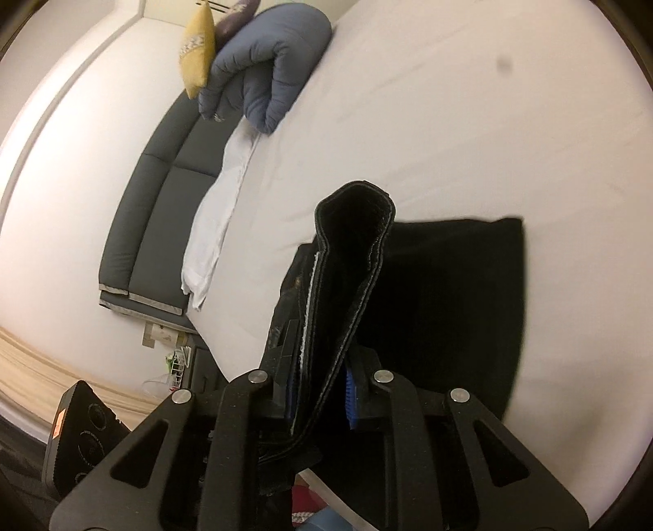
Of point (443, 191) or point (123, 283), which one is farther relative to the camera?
point (123, 283)

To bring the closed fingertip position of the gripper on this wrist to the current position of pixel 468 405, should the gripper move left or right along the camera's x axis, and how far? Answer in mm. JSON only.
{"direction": "right", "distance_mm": 43}

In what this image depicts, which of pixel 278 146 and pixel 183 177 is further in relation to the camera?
pixel 183 177

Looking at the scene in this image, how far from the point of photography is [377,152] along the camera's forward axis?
0.286m

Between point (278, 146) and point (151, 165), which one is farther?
point (151, 165)

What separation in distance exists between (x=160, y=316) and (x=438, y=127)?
199.4cm

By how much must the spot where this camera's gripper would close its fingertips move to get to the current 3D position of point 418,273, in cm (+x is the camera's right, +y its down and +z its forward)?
(7.3, -3.2, 5.7)

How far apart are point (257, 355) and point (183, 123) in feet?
6.419

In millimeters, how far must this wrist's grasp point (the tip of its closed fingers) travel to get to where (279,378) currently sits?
53

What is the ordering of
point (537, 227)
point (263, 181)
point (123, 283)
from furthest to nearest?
1. point (123, 283)
2. point (263, 181)
3. point (537, 227)

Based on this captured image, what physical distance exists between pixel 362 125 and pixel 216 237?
36.99 inches

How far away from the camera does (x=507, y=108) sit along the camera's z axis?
0.461ft

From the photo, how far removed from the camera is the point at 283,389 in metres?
0.074

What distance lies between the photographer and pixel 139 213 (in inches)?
57.82

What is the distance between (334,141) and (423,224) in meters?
0.271

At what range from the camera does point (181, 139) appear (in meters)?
1.545

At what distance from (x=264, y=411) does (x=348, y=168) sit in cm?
32.7

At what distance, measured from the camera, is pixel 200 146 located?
1.614 meters

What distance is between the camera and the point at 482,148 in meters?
0.163

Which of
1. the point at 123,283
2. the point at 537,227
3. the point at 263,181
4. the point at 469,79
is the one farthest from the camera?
the point at 123,283

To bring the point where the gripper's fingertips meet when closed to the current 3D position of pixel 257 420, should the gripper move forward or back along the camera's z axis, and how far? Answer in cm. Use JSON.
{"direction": "back", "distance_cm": 6.6}

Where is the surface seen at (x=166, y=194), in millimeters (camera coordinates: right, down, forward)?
(-1162, -542, 1561)

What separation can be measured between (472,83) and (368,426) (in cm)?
29.5

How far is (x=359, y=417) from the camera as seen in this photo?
64 millimetres

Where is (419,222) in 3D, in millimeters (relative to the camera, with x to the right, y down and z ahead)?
(83, -39, 205)

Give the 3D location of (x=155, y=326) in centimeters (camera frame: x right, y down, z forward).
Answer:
(-132.8, 46.1, 165.3)

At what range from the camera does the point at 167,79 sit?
57.47 inches
